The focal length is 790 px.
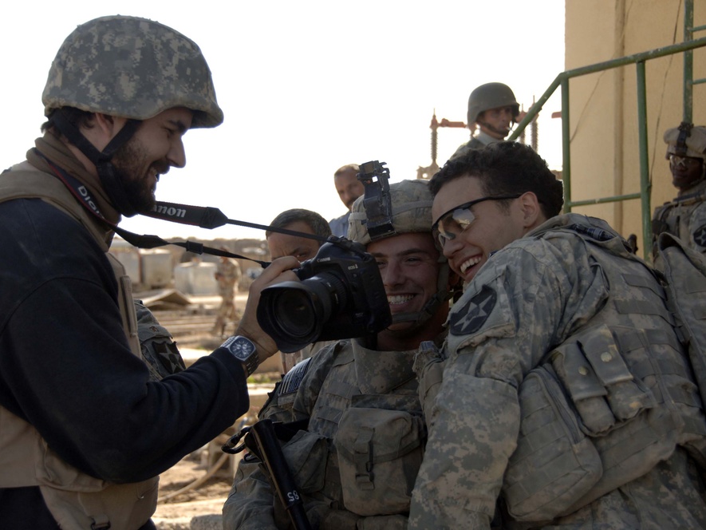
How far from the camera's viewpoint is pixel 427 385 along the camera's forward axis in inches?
79.3

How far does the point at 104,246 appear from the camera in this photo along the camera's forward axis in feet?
6.81

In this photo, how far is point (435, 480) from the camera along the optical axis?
177 cm

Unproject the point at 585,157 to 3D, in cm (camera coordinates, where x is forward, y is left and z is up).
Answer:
(821, -239, 111)

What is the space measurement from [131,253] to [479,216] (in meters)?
32.3

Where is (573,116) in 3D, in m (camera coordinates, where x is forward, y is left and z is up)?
(8.38, -2.32, 1.55)

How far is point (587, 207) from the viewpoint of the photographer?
8.02 metres

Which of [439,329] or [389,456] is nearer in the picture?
[389,456]

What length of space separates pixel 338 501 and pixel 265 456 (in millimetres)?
292

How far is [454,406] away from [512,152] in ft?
3.16

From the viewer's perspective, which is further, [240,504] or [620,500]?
[240,504]

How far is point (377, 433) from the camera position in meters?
2.30

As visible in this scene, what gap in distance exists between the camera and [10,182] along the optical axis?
190cm

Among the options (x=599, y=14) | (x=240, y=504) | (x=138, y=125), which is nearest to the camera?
(x=138, y=125)

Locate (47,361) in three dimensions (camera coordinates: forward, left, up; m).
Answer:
(1.73, 0.67, -0.21)

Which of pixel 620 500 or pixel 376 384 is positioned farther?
pixel 376 384

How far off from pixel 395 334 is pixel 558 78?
10.7 ft

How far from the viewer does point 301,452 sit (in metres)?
2.55

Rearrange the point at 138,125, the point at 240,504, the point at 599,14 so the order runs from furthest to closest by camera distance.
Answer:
the point at 599,14, the point at 240,504, the point at 138,125

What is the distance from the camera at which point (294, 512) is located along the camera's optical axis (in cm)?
236

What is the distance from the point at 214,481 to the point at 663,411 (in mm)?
8682

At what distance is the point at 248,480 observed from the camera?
9.16 feet

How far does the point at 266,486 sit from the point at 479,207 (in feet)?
3.98
